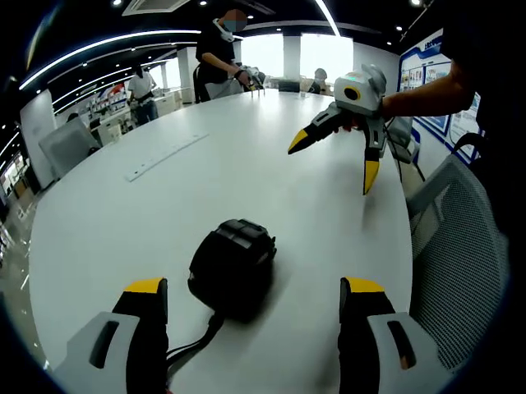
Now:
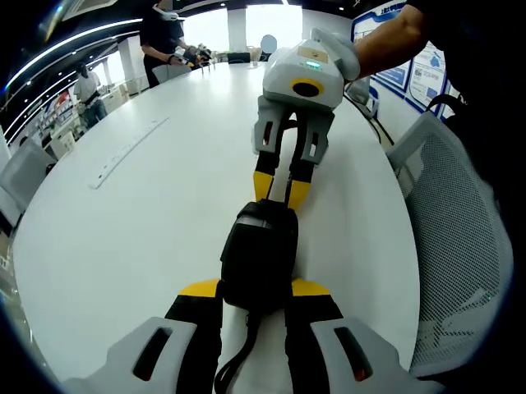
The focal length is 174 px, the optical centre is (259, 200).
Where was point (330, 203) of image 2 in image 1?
[332, 238]
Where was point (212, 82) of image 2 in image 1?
[261, 106]
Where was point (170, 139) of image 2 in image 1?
[206, 153]
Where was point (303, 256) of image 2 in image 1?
[288, 280]
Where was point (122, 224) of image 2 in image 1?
[144, 214]
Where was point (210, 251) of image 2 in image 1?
hidden
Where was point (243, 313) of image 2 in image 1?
[211, 313]
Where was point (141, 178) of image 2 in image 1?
[172, 181]
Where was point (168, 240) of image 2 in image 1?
[177, 237]
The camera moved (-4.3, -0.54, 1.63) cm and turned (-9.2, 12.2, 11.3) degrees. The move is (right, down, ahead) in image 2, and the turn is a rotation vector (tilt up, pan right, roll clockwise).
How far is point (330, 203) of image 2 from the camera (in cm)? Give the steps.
In image 1: (332, 238)
Lens distortion: too large to triangulate
Depth ≈ 22.9 cm
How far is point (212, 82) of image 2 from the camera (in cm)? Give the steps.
In image 1: (261, 106)
Lens distortion: too large to triangulate
Depth ≈ 70.9 cm
